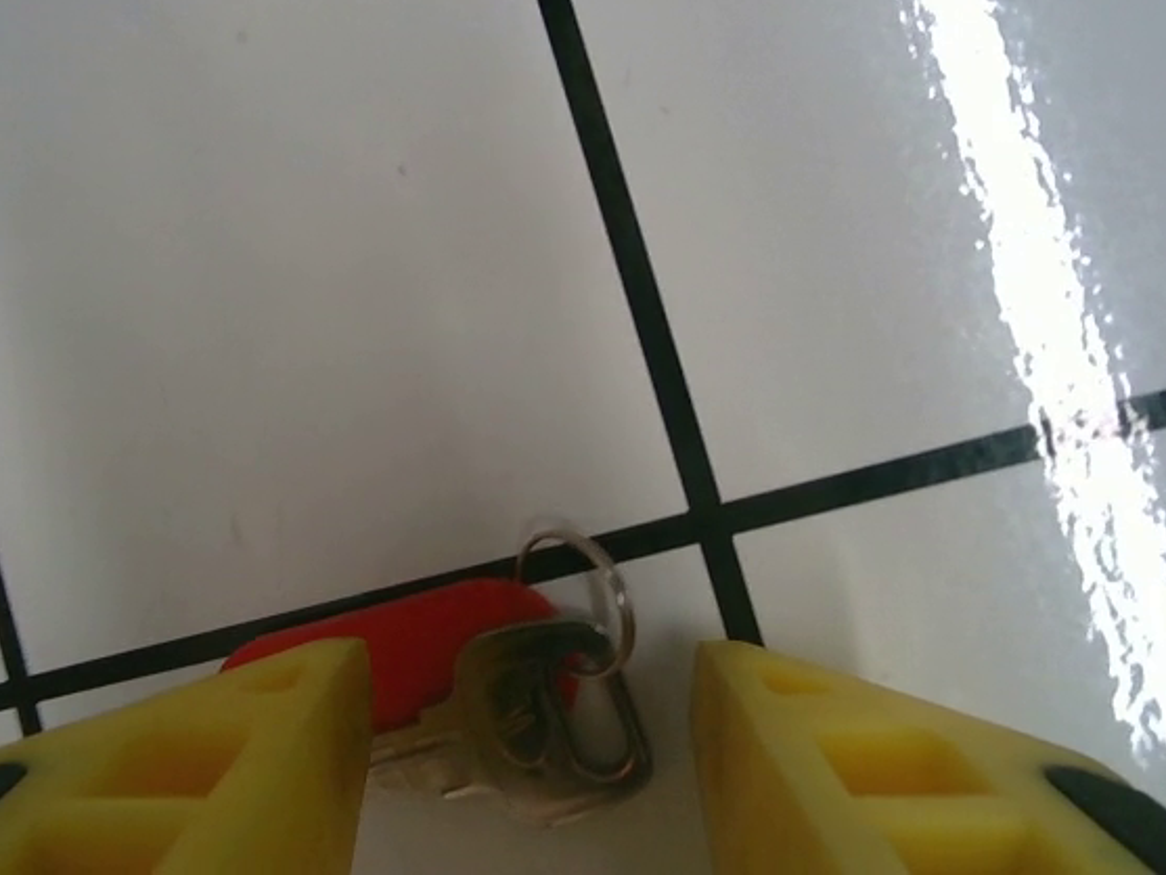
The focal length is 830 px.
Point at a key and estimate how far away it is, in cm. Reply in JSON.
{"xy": [503, 725], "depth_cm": 9.9}
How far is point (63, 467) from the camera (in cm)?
11.5
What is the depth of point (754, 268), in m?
0.10
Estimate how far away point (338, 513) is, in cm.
10.7
